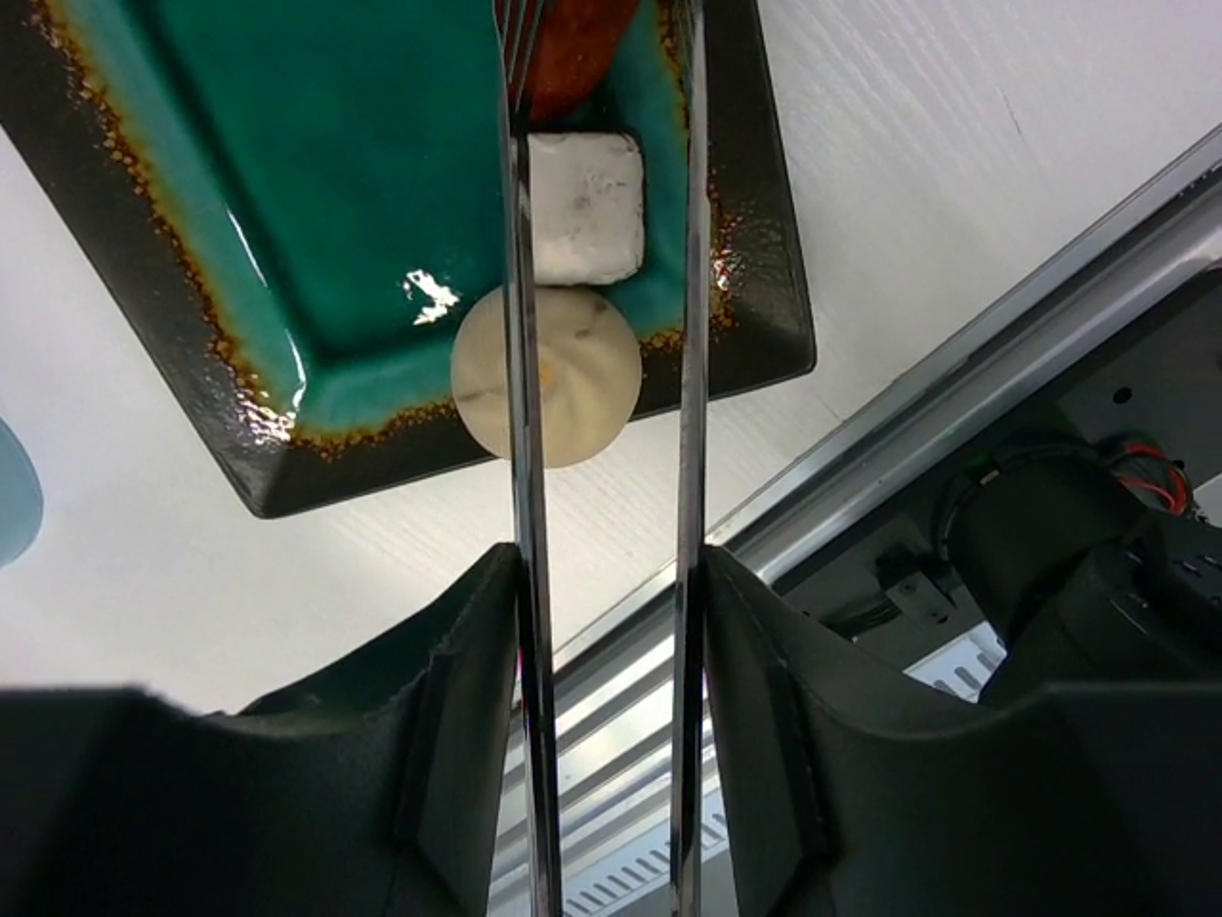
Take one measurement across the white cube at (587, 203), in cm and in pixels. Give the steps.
Real span: about 4.0 cm
Edge pixels: (587, 132), (587, 283)
Span in the image = 283 - 132 = 151 px
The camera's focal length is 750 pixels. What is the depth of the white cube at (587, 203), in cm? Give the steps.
Depth = focal length * real span / span in the image = 750 * 4.0 / 151 = 19.9 cm
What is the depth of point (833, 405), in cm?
27.1
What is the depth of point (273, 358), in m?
0.25
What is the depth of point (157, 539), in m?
0.31
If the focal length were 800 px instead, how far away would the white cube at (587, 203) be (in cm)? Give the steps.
Depth = focal length * real span / span in the image = 800 * 4.0 / 151 = 21.2 cm
